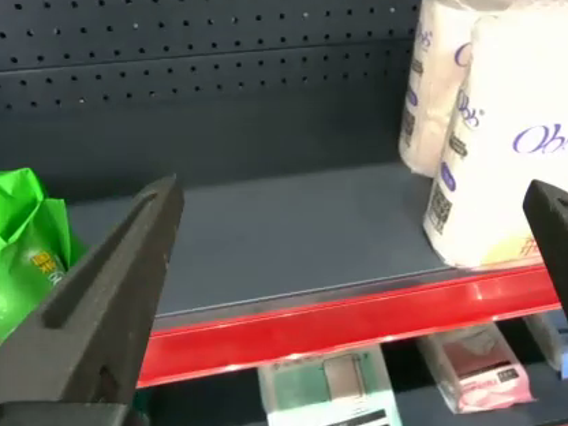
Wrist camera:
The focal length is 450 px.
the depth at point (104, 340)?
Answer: 86 mm
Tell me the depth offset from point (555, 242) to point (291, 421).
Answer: 488 mm
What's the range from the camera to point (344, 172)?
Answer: 406 mm
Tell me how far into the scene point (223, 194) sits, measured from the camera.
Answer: 393 mm
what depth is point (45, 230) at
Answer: 250 mm
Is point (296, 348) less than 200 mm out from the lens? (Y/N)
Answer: N
